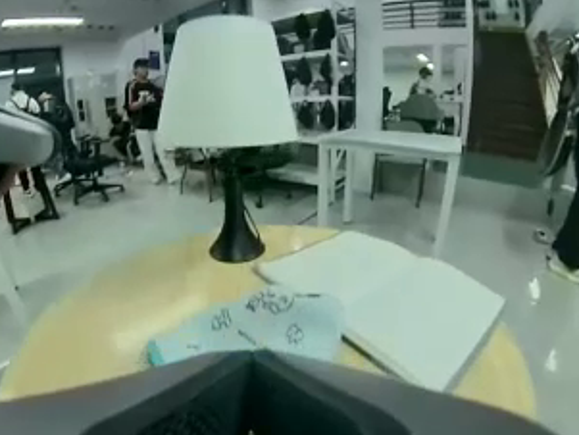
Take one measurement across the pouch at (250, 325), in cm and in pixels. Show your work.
True span ≈ 16.1 cm
Edge pixels: (178, 328), (342, 322)
Apparent span = √((342 - 178)² + (328 - 322)²) = 164 px
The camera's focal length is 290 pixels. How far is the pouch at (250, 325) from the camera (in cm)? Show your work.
Depth = focal length · true span / apparent span = 290 · 16.1 / 164 = 28.5 cm
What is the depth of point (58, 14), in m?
3.664
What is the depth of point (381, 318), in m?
0.313
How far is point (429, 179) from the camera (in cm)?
289.8
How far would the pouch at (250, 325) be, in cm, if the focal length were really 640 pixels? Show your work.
Depth = focal length · true span / apparent span = 640 · 16.1 / 164 = 62.8 cm
